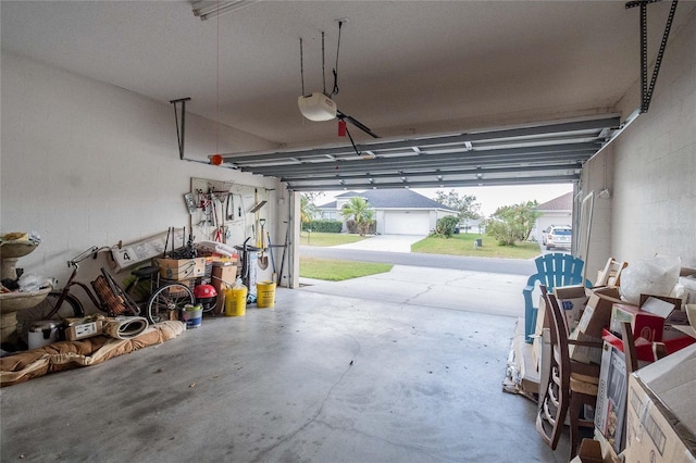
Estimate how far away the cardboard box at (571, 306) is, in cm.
255.7
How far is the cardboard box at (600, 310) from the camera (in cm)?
210.5
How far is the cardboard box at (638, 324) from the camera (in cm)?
172.6
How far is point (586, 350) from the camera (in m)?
2.139
